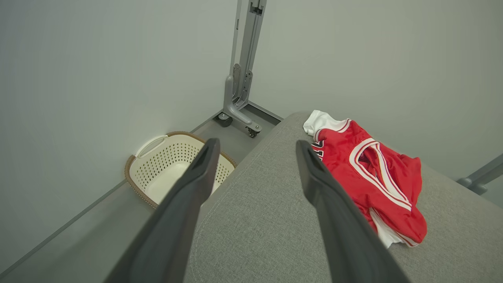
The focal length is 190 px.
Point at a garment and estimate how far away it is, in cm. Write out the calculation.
Pixel: (377, 177)
Endpoints: (340, 120), (426, 234)
Size in pixels = √((426 − 340)² + (234 − 120)²) = 143 px
True size ≈ 25.0 cm
Depth = focal length × true size / size in pixels = 190 × 25.0 / 143 = 33.2 cm
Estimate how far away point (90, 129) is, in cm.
39.6
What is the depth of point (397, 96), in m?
0.589
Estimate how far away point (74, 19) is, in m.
0.293
